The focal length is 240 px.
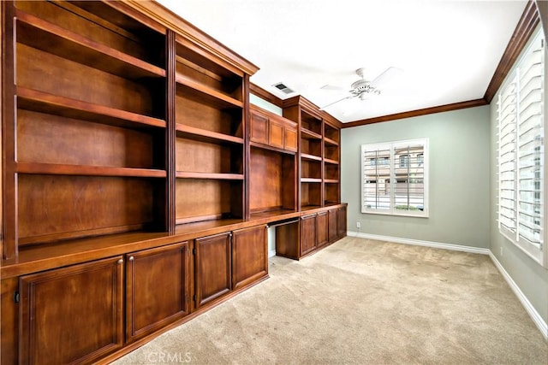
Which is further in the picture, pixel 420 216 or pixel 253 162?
pixel 420 216

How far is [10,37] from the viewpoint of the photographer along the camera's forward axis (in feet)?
5.03

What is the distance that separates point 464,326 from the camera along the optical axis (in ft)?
7.16

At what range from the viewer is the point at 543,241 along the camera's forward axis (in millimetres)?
2020

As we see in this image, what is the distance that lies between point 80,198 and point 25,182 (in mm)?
355

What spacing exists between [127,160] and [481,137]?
5.73m

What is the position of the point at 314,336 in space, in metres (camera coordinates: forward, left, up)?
(2.06, -0.35, -1.33)

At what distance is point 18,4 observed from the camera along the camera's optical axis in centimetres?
175

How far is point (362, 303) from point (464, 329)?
0.88m

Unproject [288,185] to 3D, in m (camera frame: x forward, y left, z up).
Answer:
(4.39, -0.26, -0.05)

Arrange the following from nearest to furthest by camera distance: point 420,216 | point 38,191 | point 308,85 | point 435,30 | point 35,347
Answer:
1. point 35,347
2. point 38,191
3. point 435,30
4. point 308,85
5. point 420,216

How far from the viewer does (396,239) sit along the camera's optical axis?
17.3 feet

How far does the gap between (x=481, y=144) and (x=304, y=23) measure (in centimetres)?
424

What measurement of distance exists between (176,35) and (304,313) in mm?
3051

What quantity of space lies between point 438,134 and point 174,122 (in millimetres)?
5012

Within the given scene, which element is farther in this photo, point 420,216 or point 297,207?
point 420,216

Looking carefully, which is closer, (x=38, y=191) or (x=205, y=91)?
(x=38, y=191)

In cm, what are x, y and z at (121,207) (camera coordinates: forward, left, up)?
(228, 146, -24)

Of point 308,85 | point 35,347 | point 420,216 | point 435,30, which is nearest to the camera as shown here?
point 35,347

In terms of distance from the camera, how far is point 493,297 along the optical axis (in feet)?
8.99

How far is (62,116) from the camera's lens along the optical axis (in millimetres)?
1947

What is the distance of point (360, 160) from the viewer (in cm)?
576

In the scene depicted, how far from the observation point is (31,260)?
1.47 m
